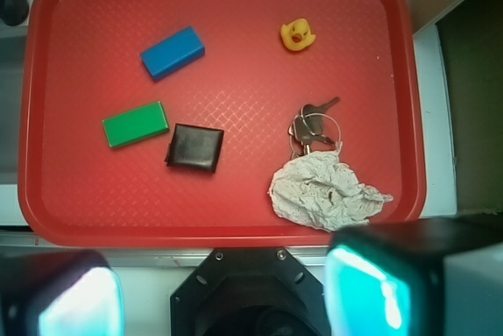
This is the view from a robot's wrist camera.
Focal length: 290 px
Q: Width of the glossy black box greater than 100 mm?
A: no
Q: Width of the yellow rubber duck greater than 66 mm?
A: no
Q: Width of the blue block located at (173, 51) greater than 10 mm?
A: yes
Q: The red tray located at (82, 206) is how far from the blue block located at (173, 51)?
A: I get 180 mm.
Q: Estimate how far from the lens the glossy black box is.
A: The camera is 272 mm from the glossy black box.
